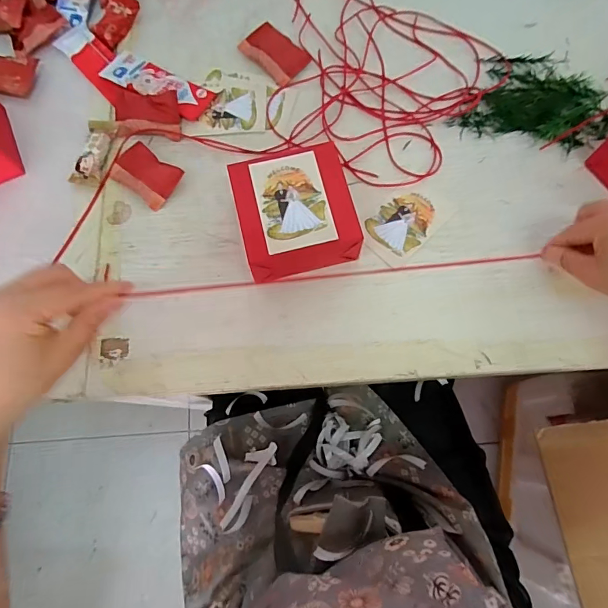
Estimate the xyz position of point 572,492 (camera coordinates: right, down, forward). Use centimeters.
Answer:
(29.8, 20.9, 46.4)

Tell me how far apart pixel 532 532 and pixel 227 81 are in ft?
3.21

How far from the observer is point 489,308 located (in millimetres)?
383

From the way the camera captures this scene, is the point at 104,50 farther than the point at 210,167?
Yes

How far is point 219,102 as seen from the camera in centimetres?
45.8

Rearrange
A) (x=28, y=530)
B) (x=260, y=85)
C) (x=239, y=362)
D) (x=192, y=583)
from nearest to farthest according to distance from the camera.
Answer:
1. (x=239, y=362)
2. (x=260, y=85)
3. (x=192, y=583)
4. (x=28, y=530)

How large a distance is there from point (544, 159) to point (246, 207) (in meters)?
0.31

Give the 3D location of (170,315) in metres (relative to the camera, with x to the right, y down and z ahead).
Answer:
(-0.123, 0.010, 0.387)

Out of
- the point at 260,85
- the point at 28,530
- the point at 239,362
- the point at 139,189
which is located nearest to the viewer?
the point at 239,362

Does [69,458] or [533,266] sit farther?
[69,458]

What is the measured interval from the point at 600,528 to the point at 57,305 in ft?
1.83

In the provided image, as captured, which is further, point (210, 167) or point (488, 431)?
point (488, 431)

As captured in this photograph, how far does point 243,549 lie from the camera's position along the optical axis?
498 millimetres

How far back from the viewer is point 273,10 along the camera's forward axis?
19.38 inches

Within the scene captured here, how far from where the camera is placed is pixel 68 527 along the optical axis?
3.351 feet

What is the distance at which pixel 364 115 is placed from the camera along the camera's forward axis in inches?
17.62

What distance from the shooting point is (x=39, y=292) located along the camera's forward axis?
268 millimetres

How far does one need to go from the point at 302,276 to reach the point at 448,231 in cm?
14.9

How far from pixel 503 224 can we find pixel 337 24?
30.3 centimetres

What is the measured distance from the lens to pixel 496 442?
104.2cm

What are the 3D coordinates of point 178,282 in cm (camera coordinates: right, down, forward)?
(-12.0, -2.0, 39.9)

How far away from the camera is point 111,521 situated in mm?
1042

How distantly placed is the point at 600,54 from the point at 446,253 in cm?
33.1
